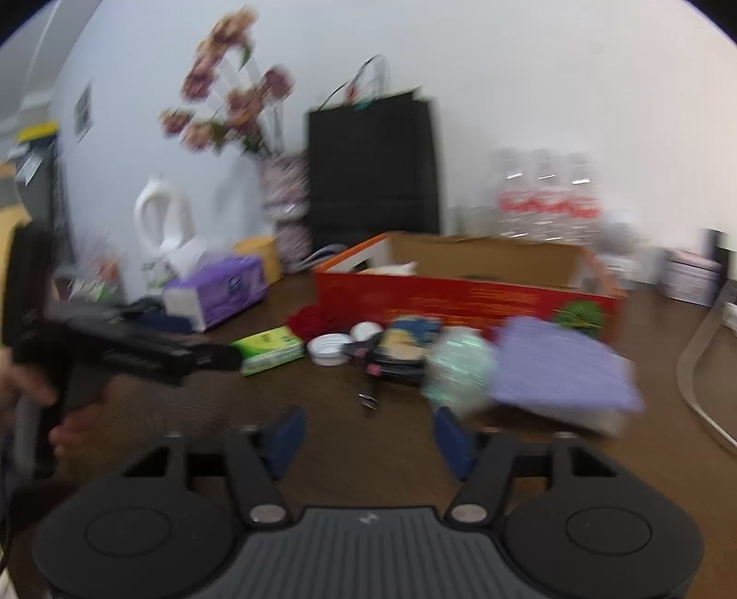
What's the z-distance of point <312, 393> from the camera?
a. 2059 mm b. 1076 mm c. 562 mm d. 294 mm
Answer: d
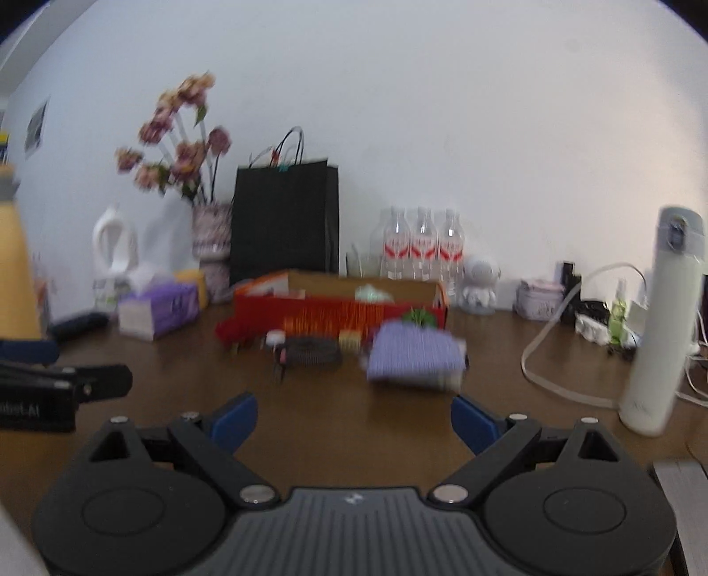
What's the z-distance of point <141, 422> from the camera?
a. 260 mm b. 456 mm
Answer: a
